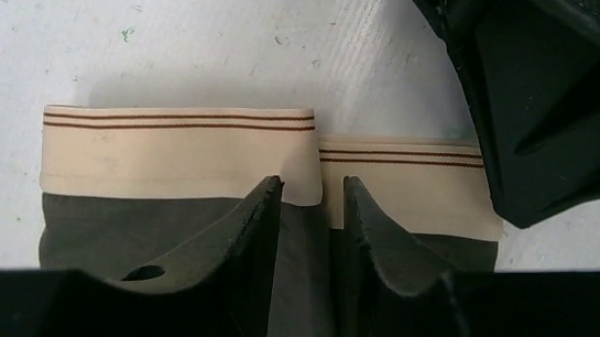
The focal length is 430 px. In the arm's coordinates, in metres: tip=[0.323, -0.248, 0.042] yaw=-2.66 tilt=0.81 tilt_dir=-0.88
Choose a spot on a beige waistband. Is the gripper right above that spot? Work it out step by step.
Beige waistband: pixel (118, 153)
Where the gripper would land: (321, 177)
Error right in the picture ≈ -0.076 m
Error up in the picture ≈ 0.008 m
Picture right, in the arm's axes = (cos(yaw), sin(yaw)) = (cos(-2.66), sin(-2.66)) = (-0.886, -0.463)
Picture up, in the arm's axes = (-sin(yaw), cos(yaw)) = (0.463, -0.886)
Move = error right × picture right + error up × picture up = -0.076 × (-0.886, -0.463) + 0.008 × (0.463, -0.886) = (0.071, 0.028) m
Goal = tip + move = (0.323, -0.248) + (0.071, 0.028) = (0.394, -0.220) m
Distance to move = √(0.071² + 0.028²) = 0.076 m
Lined up (within 0.02 m)? 0.076 ≥ 0.02, so no
